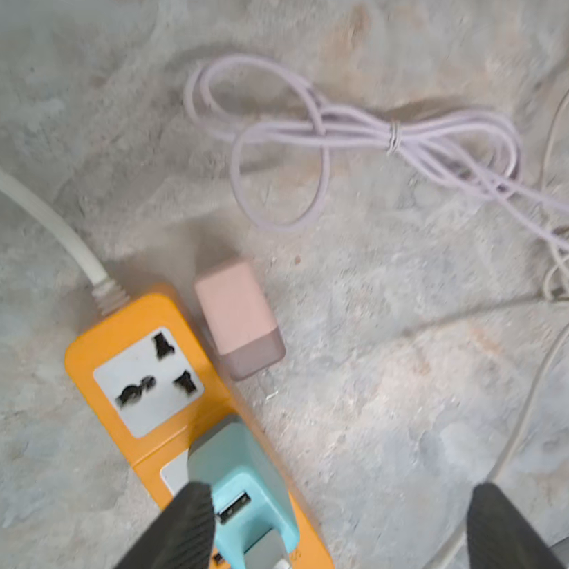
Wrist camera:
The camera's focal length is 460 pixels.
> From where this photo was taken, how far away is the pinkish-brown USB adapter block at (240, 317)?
Approx. 19.4cm.
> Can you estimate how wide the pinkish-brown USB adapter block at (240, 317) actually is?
Approx. 2.6cm.
